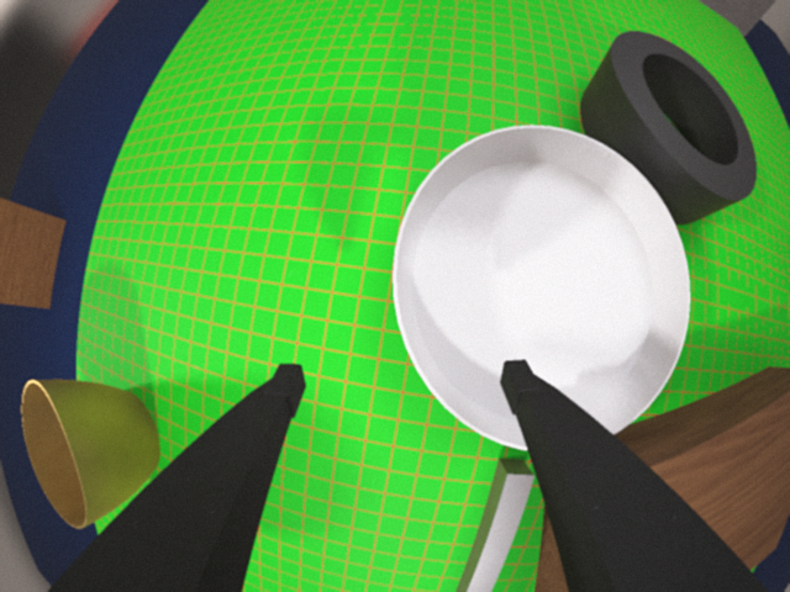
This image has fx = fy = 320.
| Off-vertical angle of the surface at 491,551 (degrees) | 90 |
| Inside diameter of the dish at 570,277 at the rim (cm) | 13.8 |
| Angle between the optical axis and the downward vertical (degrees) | 8 |
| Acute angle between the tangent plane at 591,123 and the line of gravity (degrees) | 0 |
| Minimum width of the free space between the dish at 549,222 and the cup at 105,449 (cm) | 16.6 |
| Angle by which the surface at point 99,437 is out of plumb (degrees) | 4 |
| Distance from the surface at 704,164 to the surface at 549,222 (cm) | 9.3 |
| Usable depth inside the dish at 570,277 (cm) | 2.4 |
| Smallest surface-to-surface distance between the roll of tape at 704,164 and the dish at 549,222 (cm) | 0.9 |
